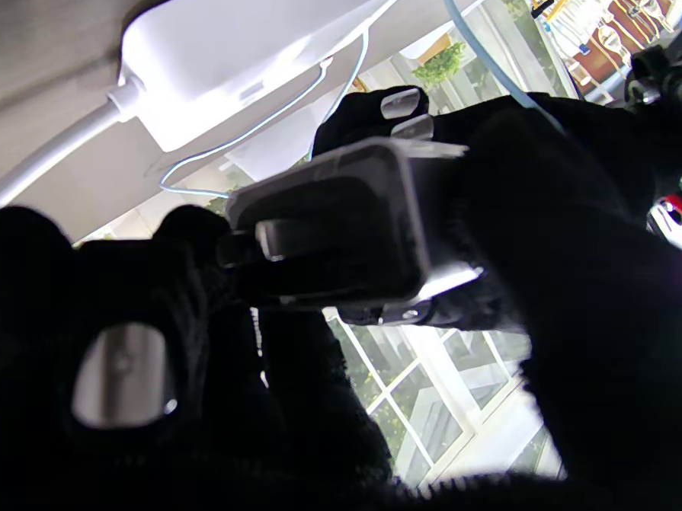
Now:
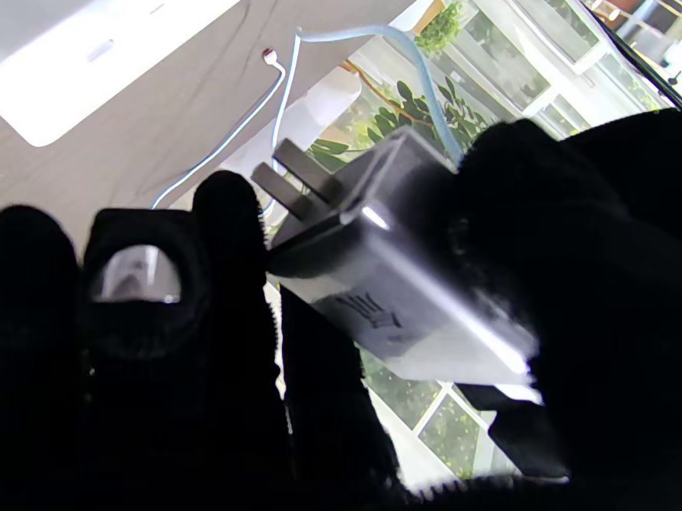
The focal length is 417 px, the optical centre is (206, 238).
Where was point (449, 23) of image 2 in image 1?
[451, 60]
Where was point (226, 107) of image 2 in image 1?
[257, 108]
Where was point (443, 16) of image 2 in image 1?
[447, 52]
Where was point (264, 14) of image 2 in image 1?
hidden
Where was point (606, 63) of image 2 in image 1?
hidden
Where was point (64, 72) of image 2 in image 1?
[222, 101]
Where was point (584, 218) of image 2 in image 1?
on the gripper
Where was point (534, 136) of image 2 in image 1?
on the gripper
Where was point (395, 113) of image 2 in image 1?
hidden
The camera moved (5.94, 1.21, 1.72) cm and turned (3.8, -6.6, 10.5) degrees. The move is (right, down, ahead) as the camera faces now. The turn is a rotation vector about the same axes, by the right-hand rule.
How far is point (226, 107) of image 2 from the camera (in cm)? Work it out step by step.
Match in image 1: (257, 108)
Lens distortion: small
With the camera's turn undone = (257, 108) rotated by (-3.8, 6.6, -10.5) degrees = (283, 124)
Shift in x = 283 - 226 = 57 px
Pixels from centre = 283 - 206 = 77 px
Depth = (focal length * move right - pixels from centre * move ahead) / shift = (417 * 5.94 - 77 * 1.72) / 57 = (2476.98 - 132.44) / 57 = 2344.54 / 57 = 41.1 cm
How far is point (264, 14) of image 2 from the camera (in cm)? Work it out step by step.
Match in image 1: hidden, so can't triangulate
Depth by eye: about 30.2 cm
